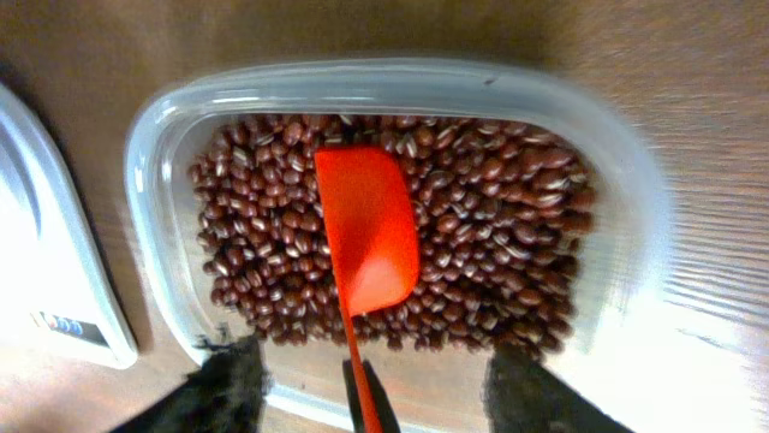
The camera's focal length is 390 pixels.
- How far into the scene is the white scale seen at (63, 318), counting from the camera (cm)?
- 28.5 cm
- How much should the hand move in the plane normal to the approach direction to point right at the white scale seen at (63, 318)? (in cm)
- 23.6 cm left, 11.6 cm down
